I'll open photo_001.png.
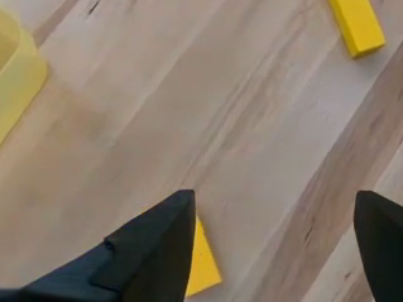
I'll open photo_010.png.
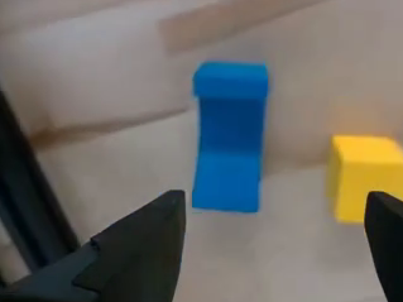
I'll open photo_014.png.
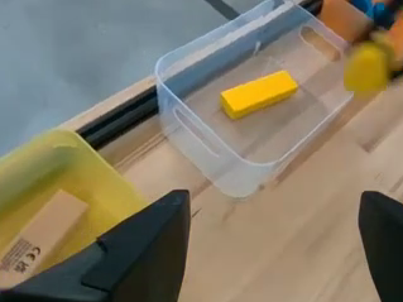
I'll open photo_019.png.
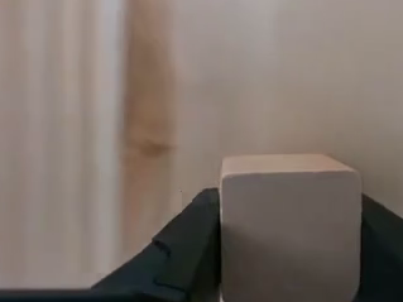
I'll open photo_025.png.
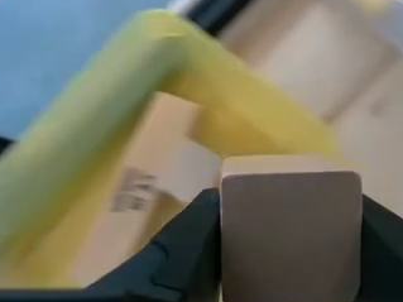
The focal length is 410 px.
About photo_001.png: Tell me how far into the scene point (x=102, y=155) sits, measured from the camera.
Roughly 12 inches
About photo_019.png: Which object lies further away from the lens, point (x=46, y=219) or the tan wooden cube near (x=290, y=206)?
Point (x=46, y=219)
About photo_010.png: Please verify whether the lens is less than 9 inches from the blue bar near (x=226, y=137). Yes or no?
Yes
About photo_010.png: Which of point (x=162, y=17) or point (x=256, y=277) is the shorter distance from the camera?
Point (x=162, y=17)
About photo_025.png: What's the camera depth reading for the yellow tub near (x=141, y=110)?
Roughly 10 inches
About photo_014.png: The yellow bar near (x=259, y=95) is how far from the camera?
Roughly 18 inches
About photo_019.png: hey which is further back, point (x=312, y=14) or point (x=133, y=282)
Point (x=312, y=14)
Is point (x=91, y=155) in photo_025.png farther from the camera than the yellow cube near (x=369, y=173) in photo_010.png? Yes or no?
Yes
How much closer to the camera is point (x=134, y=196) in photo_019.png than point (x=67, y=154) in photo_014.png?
9 inches
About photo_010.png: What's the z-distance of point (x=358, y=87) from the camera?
Roughly 7 inches
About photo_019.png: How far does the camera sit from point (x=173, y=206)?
Roughly 5 inches
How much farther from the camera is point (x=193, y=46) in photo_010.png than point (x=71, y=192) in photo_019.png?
2 inches
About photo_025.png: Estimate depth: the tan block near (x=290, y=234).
Roughly 3 inches
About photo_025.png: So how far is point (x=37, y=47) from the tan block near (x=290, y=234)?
Roughly 61 inches
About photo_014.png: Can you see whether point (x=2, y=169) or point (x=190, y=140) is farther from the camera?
Point (x=190, y=140)
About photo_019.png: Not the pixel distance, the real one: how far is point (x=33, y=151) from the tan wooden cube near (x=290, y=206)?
Roughly 3 inches
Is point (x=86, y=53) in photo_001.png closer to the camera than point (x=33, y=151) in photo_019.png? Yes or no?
No
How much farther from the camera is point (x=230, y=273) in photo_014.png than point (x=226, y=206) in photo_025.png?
11 inches
